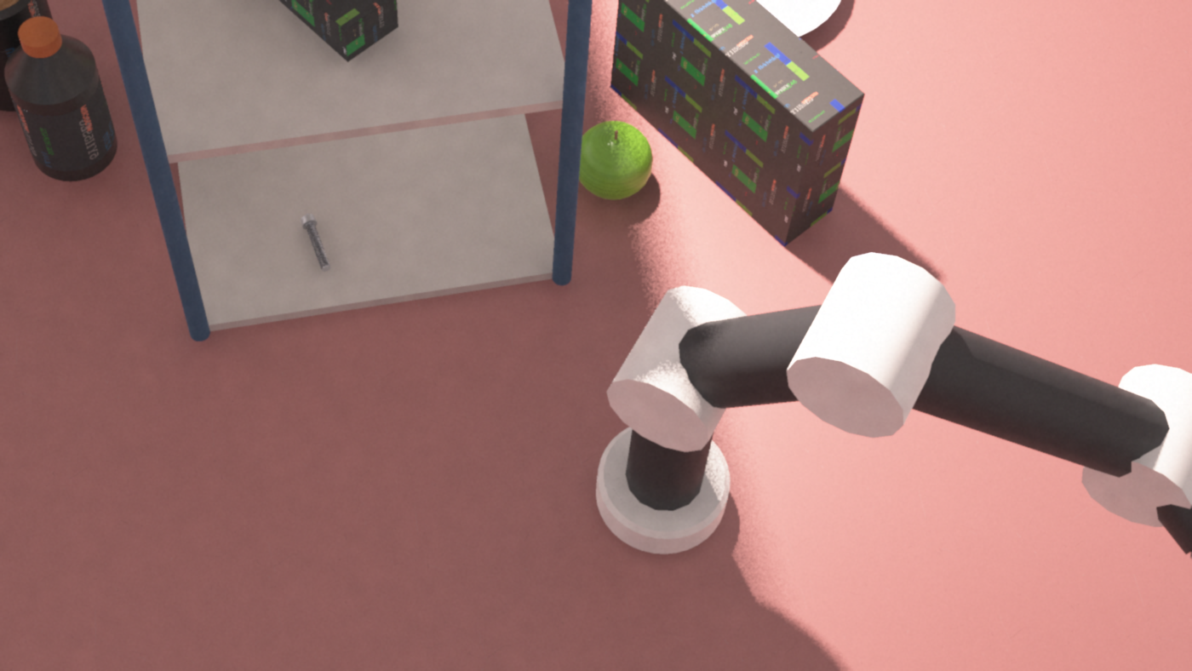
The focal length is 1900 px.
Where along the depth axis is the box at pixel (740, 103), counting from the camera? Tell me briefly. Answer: The estimated depth of the box at pixel (740, 103) from the camera is 1.48m.
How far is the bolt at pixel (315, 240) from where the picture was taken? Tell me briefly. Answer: The depth of the bolt at pixel (315, 240) is 1.52m.
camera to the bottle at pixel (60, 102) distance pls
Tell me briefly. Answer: From the lens, the bottle at pixel (60, 102) is about 1.47m away.
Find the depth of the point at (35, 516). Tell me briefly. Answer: The point at (35, 516) sits 1.41m from the camera.
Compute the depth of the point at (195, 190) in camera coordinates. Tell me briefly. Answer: The distance between the lens and the point at (195, 190) is 1.55m.
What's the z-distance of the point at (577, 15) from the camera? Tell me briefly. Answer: The point at (577, 15) has a depth from the camera of 1.24m.
